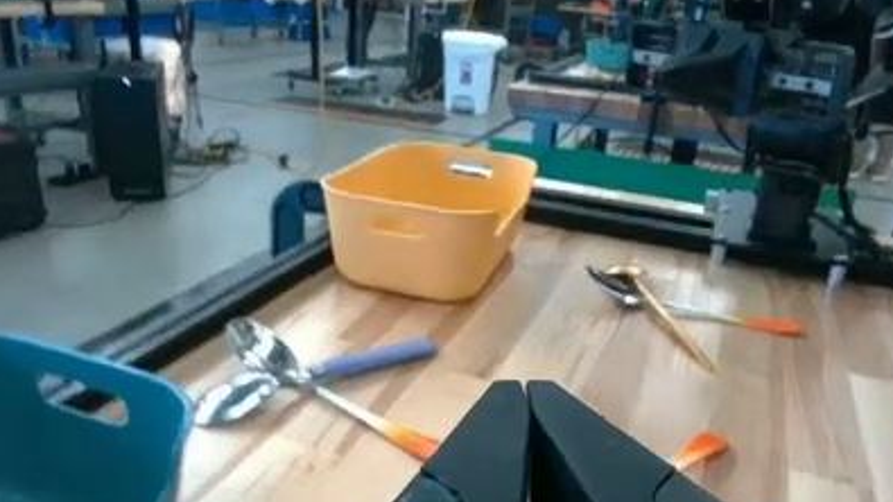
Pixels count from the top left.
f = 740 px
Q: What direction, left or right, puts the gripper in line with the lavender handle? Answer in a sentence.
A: Relative to the end effector, the lavender handle falls on the left.
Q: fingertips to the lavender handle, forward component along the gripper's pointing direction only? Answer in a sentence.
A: To be level with the lavender handle, the gripper must still advance 322 mm.
